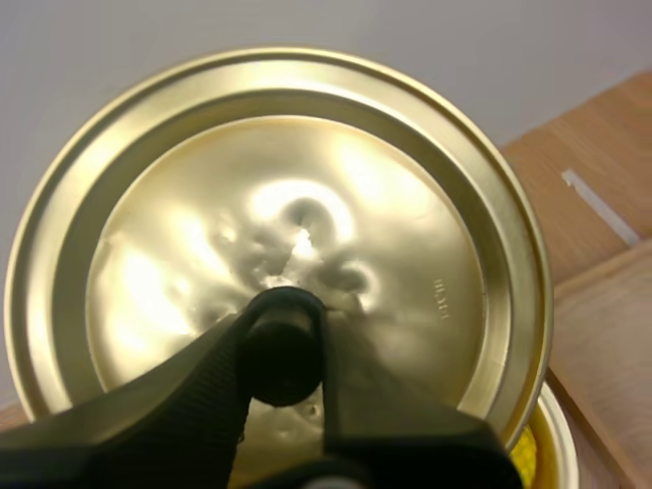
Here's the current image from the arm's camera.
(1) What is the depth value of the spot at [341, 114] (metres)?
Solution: 0.13
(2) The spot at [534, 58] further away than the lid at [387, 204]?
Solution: yes
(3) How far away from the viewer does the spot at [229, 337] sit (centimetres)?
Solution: 10
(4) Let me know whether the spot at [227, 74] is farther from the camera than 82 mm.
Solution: yes
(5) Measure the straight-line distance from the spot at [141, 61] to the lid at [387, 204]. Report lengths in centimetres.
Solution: 49
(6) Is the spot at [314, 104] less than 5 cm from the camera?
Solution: no
